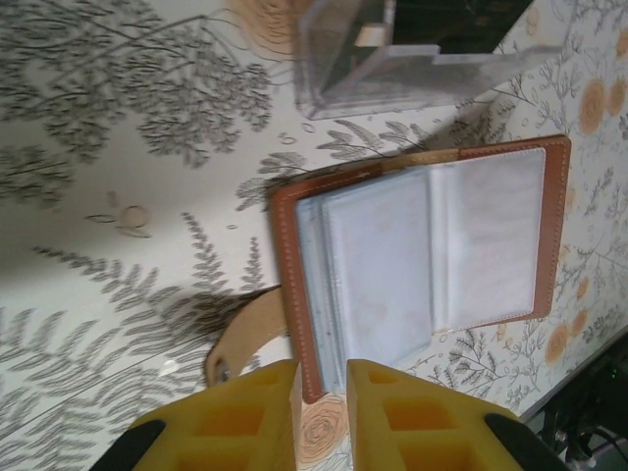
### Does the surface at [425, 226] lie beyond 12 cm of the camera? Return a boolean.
True

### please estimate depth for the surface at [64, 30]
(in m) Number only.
0.103

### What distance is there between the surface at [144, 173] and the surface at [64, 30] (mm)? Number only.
43

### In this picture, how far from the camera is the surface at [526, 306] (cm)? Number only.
21.7

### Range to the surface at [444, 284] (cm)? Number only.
19.9

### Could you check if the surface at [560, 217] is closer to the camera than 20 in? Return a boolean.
True

